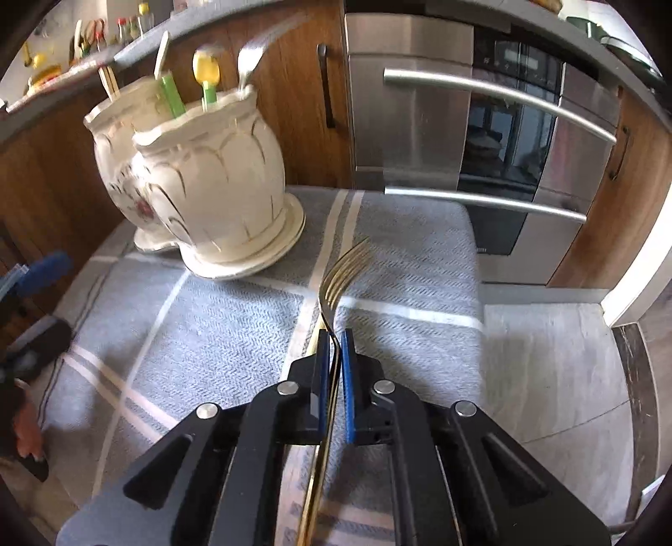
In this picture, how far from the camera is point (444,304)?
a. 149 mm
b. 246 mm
a
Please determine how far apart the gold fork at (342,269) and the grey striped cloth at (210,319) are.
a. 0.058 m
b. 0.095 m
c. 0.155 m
b
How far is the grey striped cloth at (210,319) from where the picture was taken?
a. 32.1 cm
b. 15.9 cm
b
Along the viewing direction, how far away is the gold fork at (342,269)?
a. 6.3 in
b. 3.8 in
a
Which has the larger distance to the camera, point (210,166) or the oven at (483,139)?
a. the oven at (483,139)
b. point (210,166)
a
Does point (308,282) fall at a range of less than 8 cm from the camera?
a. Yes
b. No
b
